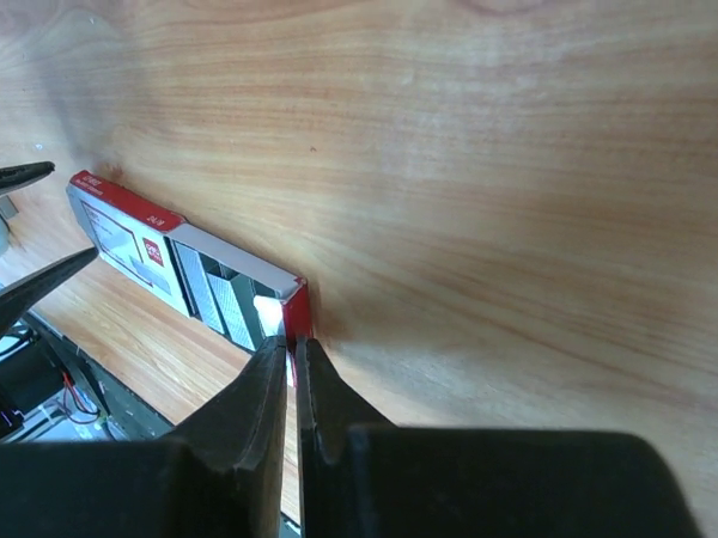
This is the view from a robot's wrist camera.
* **the box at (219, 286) L/R of the jaws:** left
* **camera range to the box (millimeters):** 159
